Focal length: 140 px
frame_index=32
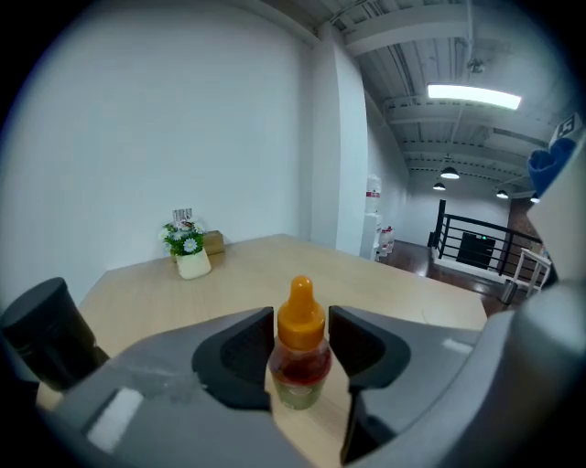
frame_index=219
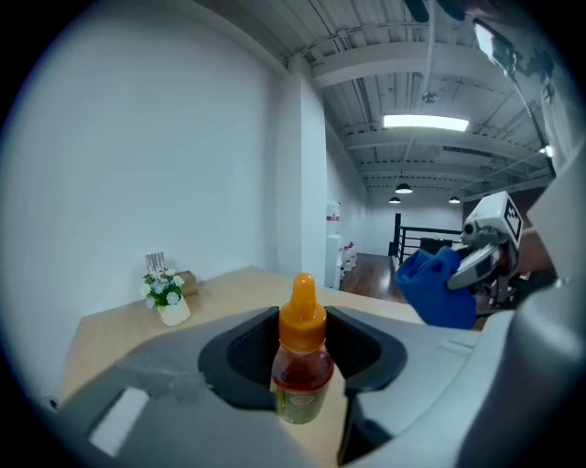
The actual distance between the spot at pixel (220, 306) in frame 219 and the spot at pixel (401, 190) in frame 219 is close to 444.9 centimeters.
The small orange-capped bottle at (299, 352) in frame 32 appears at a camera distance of 8.4 centimeters.
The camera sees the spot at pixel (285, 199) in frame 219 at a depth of 108.3 centimeters.
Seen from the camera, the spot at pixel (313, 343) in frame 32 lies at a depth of 8.3 centimeters.
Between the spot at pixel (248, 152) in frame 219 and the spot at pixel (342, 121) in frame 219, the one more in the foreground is the spot at pixel (248, 152) in frame 219.
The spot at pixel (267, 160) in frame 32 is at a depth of 75.1 centimeters.
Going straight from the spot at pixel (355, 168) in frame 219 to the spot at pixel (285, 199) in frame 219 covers 358.6 centimeters.
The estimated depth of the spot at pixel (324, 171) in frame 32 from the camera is 94.0 centimeters.
